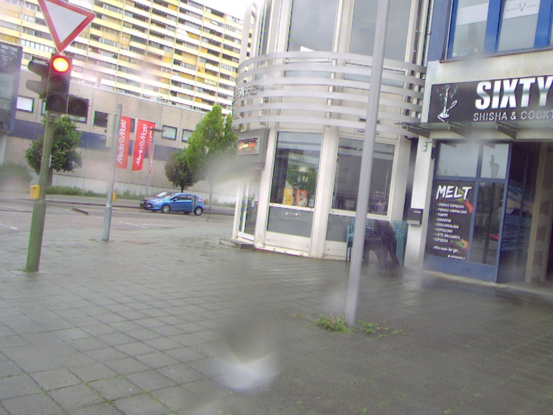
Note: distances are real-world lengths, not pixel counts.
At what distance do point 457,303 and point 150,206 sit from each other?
94.2 feet

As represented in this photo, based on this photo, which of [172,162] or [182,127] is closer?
[172,162]

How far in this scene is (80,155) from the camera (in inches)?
1947

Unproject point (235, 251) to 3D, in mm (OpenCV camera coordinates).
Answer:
(-1039, 1119, 12979)

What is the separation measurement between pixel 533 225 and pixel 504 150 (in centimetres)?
227

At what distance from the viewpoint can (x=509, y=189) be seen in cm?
997

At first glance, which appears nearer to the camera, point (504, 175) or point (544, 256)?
point (504, 175)

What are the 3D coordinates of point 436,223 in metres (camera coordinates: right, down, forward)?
(3.87, 0.36, 11.22)

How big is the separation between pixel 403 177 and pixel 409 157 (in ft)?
1.67

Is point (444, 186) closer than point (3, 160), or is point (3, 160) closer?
point (444, 186)

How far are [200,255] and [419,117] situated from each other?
6293 mm

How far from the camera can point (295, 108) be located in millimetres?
12428

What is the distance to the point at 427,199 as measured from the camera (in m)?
11.3

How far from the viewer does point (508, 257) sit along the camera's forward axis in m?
10.2

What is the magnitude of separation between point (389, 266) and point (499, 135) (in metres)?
4.02

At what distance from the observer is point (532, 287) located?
397 inches

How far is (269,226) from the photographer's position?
13429mm

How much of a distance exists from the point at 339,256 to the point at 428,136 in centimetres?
373

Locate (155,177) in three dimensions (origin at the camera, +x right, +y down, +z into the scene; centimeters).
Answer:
(-1373, -334, 5941)

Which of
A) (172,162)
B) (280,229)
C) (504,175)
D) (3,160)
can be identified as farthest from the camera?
(172,162)

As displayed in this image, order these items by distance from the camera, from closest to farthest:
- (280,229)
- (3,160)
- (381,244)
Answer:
(381,244) < (280,229) < (3,160)

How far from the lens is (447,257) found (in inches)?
429

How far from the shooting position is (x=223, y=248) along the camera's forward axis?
13.3 metres
